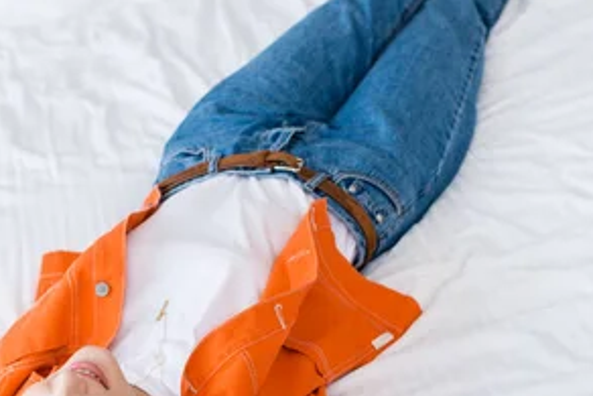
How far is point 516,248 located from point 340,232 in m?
0.23

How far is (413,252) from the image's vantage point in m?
1.77

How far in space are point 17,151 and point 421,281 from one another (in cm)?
69

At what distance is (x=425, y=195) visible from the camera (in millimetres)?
1818

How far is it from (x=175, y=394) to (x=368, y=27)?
2.45 feet

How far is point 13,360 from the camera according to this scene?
1556 mm

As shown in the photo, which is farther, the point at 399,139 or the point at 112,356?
the point at 399,139

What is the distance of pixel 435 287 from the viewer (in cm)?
169

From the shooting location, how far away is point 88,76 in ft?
7.08

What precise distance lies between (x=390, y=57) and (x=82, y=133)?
49cm

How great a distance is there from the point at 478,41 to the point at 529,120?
20 centimetres

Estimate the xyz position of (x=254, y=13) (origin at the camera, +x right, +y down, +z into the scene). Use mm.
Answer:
(-72, -320, 2267)

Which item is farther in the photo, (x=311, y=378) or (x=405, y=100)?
(x=405, y=100)

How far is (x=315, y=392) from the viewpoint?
155cm

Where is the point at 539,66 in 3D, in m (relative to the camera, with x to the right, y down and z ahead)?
(0.38, -0.21, 2.06)

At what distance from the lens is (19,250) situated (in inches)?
71.8

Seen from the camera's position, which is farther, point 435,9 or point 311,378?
point 435,9

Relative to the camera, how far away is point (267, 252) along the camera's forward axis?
1726mm

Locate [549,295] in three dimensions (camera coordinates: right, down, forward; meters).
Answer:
(0.32, 0.12, 1.64)

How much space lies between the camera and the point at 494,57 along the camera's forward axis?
6.97 ft

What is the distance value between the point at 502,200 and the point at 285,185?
0.99 feet
